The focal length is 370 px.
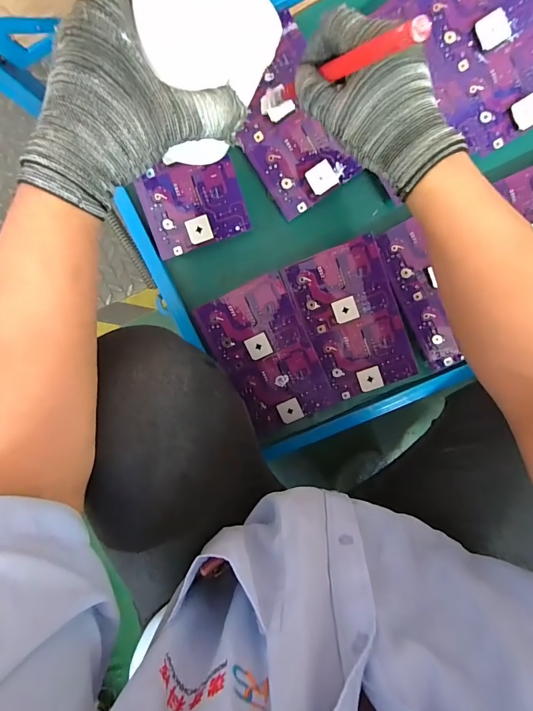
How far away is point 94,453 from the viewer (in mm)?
271

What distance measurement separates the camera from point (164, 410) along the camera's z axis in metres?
0.280

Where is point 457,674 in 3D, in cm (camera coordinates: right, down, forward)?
(10.7, 17.8, 20.8)

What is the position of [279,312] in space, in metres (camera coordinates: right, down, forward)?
(0.017, -0.058, 0.501)

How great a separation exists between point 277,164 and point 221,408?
322 millimetres

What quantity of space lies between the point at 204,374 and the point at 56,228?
0.496 feet

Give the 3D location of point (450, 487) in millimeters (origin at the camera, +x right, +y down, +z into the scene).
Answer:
(224, 161, 455)

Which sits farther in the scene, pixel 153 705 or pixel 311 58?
pixel 311 58

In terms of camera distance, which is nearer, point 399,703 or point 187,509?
point 399,703

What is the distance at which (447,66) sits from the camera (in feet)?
1.464

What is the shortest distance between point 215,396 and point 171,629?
6.45 inches

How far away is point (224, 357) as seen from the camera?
0.511 m

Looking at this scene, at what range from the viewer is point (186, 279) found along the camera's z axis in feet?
1.708

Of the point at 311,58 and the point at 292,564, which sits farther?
the point at 311,58

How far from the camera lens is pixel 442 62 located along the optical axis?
44.6 cm

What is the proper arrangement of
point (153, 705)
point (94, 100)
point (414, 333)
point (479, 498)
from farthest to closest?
point (414, 333) → point (479, 498) → point (94, 100) → point (153, 705)

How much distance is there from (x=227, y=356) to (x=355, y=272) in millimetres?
202

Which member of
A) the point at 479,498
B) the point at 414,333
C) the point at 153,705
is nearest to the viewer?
the point at 153,705

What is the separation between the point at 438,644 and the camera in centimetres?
22.6

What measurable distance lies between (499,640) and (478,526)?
0.776 feet

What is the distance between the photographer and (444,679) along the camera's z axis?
207 mm

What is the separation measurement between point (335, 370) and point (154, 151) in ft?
1.159

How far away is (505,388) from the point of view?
292mm
